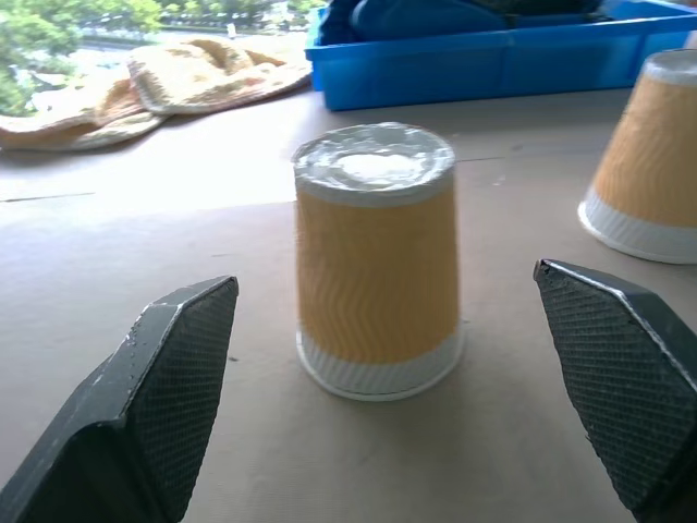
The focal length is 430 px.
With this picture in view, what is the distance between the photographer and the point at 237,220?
0.907 ft

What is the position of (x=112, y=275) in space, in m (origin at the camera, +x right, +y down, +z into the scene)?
(-0.130, 0.005, 0.236)

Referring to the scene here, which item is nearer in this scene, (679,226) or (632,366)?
(632,366)

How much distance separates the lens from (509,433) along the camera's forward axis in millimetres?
147

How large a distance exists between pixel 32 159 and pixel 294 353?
0.353m

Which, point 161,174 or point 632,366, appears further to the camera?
point 161,174

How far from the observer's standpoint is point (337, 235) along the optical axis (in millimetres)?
133

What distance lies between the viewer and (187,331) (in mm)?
75

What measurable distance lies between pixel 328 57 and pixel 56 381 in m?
0.324

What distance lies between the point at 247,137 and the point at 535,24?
285 millimetres

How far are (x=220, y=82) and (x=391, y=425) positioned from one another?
1.403 feet

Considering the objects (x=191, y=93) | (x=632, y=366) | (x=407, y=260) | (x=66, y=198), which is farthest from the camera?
(x=191, y=93)

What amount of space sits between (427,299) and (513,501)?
6.6 cm

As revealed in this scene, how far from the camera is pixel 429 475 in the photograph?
0.453 ft

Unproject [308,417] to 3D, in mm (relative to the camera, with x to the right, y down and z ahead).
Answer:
(-15, 56, 157)

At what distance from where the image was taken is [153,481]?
0.205 ft

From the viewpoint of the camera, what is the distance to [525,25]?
397mm

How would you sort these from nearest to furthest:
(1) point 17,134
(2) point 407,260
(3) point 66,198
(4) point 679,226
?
(2) point 407,260 < (4) point 679,226 < (3) point 66,198 < (1) point 17,134

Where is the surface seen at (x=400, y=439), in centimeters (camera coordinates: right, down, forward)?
(1.7, 6.0, 14.8)

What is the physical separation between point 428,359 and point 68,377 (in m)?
0.149

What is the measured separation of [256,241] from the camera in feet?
0.836

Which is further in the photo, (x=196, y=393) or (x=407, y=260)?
(x=407, y=260)

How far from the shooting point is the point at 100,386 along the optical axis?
0.201ft
